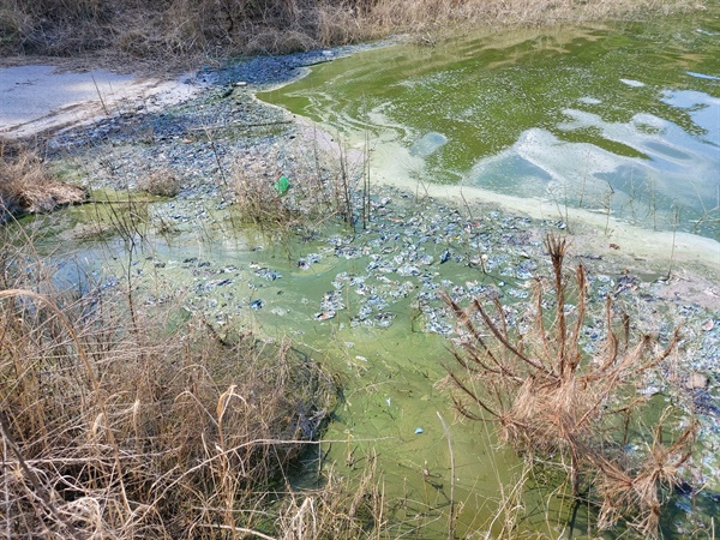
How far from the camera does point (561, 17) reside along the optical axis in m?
11.3

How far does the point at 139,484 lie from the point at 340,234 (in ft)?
9.17

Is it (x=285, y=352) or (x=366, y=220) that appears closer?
(x=285, y=352)

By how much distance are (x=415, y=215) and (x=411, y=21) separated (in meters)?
7.36

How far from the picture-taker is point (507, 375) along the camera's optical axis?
98.2 inches

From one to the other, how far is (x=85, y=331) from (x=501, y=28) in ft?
34.3

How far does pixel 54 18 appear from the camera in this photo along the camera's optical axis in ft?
34.6

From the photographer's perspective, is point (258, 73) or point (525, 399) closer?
point (525, 399)

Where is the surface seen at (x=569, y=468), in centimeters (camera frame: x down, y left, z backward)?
(88, -93, -266)

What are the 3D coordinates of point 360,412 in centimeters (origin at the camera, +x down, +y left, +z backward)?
(77, 0, -324)

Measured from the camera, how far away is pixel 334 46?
10.4 meters

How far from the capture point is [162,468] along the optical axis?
2549mm

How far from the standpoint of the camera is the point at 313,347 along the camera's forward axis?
369 centimetres

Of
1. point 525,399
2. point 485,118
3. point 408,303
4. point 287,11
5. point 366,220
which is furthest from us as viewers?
point 287,11

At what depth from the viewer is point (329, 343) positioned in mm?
3719

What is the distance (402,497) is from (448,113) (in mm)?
5484

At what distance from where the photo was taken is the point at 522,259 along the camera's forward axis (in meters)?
4.36

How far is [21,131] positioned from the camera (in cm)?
671

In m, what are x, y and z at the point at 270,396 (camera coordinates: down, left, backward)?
(0.62, 0.44, -2.93)

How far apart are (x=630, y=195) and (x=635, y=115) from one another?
2.16 m

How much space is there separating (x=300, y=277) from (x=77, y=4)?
904 cm

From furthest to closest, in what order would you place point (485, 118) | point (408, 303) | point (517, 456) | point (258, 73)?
1. point (258, 73)
2. point (485, 118)
3. point (408, 303)
4. point (517, 456)

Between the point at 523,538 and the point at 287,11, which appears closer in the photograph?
the point at 523,538
